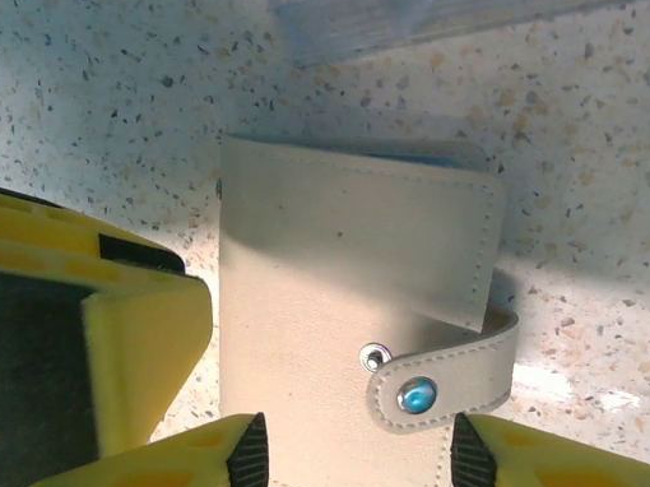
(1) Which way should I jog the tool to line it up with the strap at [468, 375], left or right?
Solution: Right.
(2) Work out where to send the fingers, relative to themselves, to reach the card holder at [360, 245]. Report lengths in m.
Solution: 0.000 metres to the right; 0.018 metres up; 0.046 metres forward.
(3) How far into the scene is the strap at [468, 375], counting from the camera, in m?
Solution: 0.121 metres.
